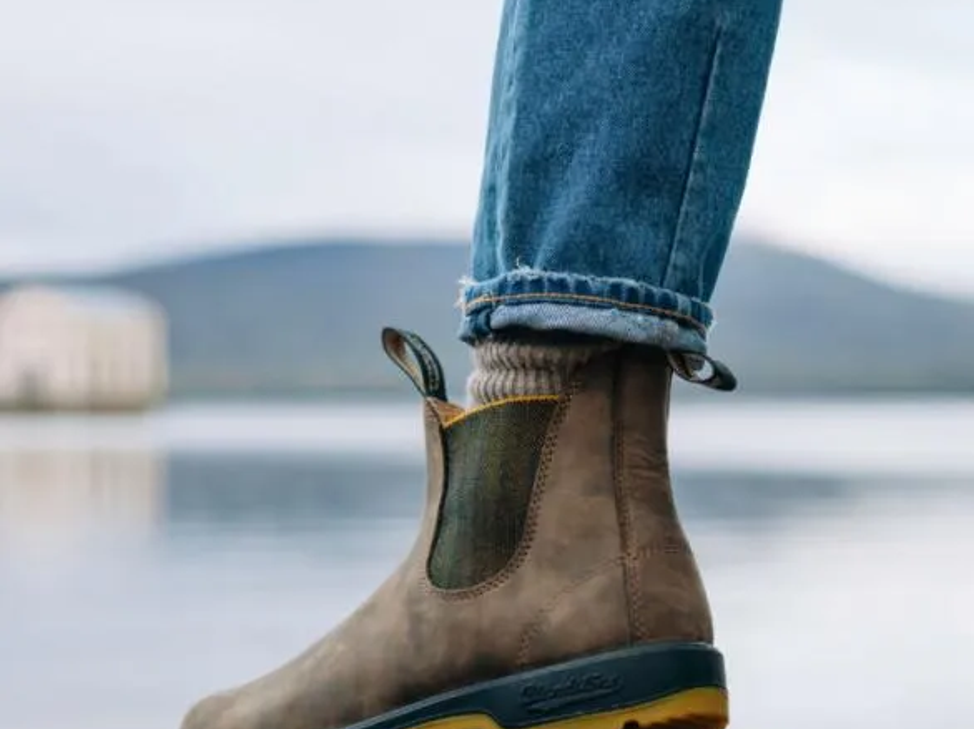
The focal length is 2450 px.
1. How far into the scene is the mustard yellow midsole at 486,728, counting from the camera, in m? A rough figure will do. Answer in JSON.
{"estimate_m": 1.3}
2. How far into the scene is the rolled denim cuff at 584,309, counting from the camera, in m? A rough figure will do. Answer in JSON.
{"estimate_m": 1.2}
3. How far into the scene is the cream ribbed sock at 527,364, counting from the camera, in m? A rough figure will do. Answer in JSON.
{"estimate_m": 1.3}
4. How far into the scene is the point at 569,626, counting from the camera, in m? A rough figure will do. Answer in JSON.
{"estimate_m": 1.3}
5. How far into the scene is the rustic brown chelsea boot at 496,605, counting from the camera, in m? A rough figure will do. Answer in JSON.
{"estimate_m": 1.3}
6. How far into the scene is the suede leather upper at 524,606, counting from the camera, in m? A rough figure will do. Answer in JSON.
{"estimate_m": 1.3}
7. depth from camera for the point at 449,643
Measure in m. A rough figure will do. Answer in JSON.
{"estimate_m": 1.3}
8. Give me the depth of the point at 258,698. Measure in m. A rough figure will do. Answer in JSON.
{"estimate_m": 1.4}
